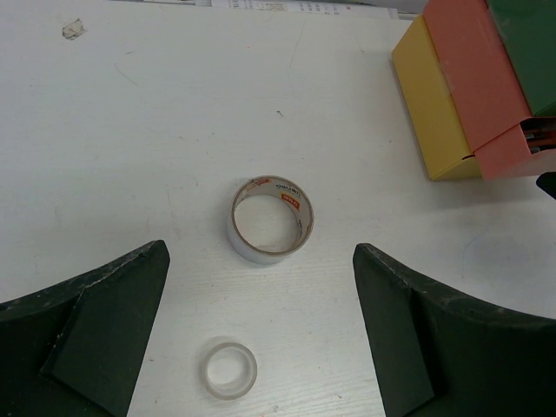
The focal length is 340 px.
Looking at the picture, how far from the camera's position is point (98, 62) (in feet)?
1.313

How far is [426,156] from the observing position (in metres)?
0.439

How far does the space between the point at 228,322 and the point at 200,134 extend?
213 millimetres

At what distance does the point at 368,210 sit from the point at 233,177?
0.547 ft

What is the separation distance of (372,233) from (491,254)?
164 millimetres

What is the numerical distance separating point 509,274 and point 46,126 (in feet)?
1.878

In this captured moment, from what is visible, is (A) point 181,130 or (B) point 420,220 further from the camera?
(B) point 420,220

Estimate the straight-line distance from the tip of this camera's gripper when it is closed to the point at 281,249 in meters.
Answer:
0.227

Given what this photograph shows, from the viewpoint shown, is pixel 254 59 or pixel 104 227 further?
pixel 254 59

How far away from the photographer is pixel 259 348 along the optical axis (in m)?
0.338

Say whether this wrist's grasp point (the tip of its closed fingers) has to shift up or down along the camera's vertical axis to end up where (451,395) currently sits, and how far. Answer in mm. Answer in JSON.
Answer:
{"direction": "down", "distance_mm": 22}

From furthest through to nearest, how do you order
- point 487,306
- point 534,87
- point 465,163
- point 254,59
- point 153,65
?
point 254,59, point 153,65, point 465,163, point 534,87, point 487,306

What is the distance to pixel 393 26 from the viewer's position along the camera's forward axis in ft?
1.711

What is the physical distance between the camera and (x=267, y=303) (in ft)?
1.158

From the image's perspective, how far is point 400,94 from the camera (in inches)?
18.92

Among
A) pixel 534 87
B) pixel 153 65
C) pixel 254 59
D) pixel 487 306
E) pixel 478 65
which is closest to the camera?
pixel 487 306

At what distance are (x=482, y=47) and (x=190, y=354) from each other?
16.53 inches

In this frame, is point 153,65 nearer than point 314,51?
Yes

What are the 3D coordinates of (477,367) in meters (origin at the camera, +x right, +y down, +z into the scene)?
(0.037, 0.028, 0.061)

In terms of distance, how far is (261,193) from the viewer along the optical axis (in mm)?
383

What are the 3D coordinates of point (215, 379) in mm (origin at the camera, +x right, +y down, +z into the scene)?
(-53, 159, 321)

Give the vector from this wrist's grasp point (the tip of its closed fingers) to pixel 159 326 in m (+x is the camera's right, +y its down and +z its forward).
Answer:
(-0.102, 0.093, 0.176)

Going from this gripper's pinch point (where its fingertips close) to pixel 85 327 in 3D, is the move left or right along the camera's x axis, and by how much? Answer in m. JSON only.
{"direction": "left", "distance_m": 0.042}

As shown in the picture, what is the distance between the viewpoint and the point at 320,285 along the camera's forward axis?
37.1 centimetres

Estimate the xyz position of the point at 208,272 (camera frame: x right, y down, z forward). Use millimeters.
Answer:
(-64, 62, 351)

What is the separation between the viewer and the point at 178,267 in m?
0.346

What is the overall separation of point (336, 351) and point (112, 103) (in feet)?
1.207
